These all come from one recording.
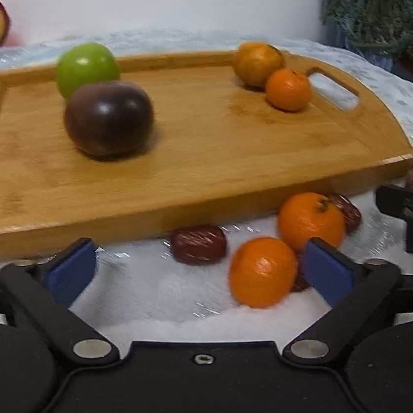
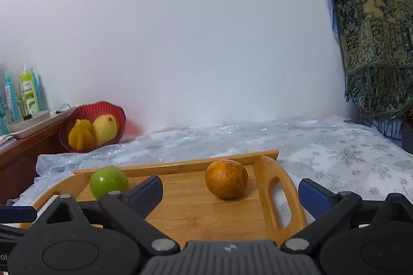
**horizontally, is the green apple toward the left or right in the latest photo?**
Left

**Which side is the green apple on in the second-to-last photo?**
Left

